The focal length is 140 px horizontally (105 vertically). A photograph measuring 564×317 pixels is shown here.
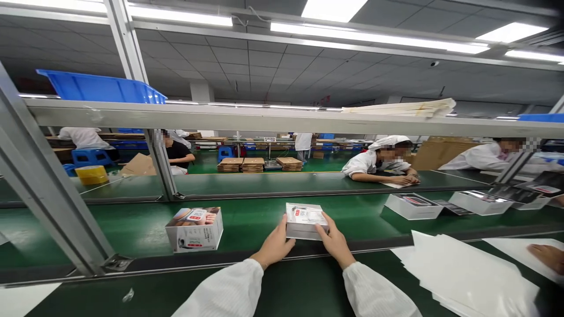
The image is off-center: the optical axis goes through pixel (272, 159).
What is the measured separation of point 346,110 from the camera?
0.46 metres

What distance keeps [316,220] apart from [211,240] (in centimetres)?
32.6

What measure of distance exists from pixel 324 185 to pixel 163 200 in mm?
1161

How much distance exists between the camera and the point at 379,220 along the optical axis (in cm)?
69.4

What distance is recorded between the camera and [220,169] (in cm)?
306.7

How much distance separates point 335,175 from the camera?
3.867ft

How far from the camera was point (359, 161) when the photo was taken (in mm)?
1103

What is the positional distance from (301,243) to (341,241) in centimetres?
13.0

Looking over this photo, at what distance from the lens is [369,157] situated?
1133 mm

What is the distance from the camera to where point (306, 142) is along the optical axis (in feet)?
11.02

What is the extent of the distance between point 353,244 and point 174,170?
2.17 meters

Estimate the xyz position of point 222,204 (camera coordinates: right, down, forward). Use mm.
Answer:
(-244, 290, 672)

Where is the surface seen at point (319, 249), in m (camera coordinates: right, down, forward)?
(0.141, 0.368, 0.424)

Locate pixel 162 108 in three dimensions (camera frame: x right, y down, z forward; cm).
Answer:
(-21.5, -13.1, 26.9)

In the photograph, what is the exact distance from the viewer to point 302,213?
481 millimetres

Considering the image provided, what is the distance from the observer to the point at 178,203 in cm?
70.0
